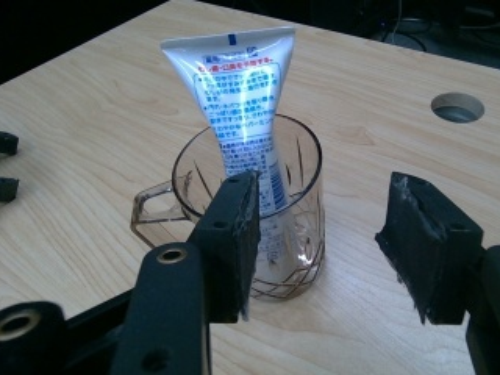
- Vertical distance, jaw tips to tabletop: 130 millimetres.
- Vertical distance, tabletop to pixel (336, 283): 0 millimetres.
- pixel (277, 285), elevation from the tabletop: 21 millimetres.
